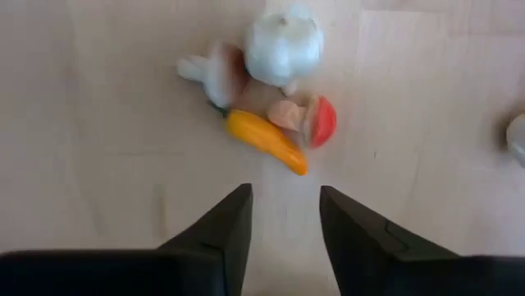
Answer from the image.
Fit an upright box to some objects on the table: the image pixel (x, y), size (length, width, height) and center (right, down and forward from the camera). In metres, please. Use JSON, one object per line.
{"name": "white garlic bulb", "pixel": [281, 48], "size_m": [0.031, 0.027, 0.032], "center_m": [0.008, -0.043, 0.116]}
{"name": "red mushroom", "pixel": [316, 122], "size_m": [0.031, 0.022, 0.021], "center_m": [0.020, -0.017, 0.131]}

